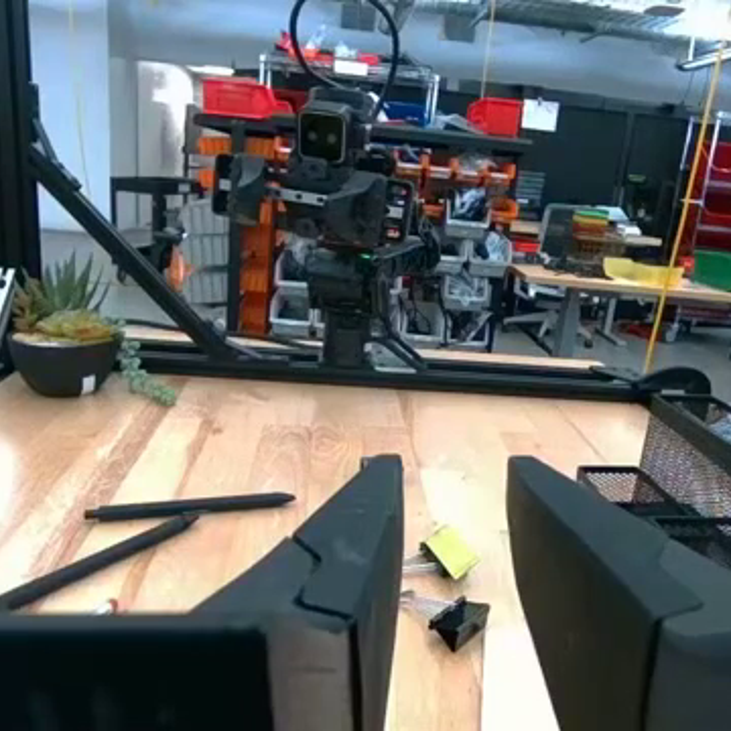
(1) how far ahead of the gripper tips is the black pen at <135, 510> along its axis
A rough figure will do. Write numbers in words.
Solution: twenty-nine centimetres
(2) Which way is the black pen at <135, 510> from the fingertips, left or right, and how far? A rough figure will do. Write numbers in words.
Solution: nineteen centimetres left
